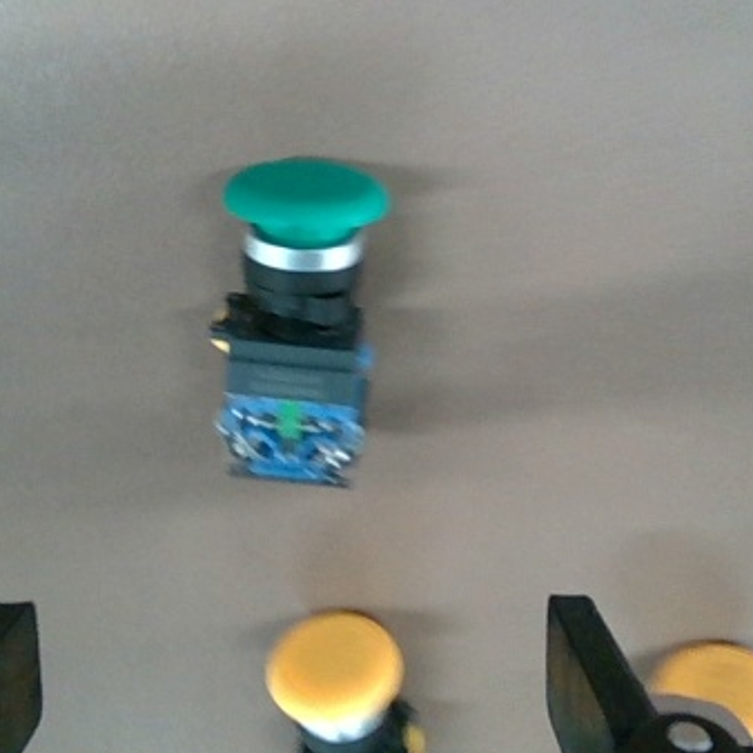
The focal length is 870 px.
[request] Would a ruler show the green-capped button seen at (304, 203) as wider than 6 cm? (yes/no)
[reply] No.
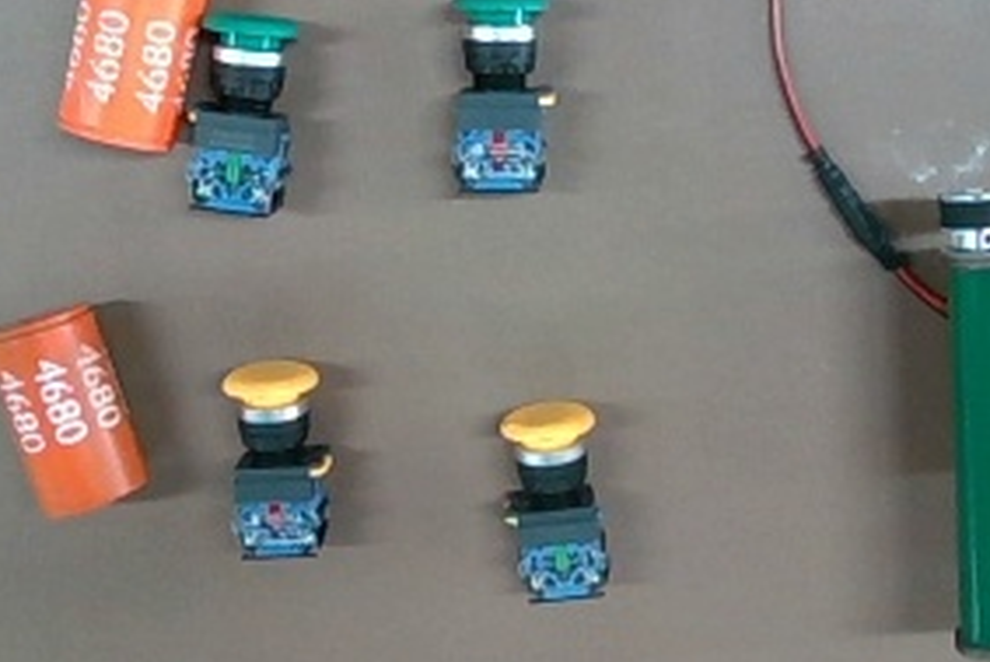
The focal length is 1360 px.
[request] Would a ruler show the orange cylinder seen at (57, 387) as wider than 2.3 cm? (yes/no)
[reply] Yes.
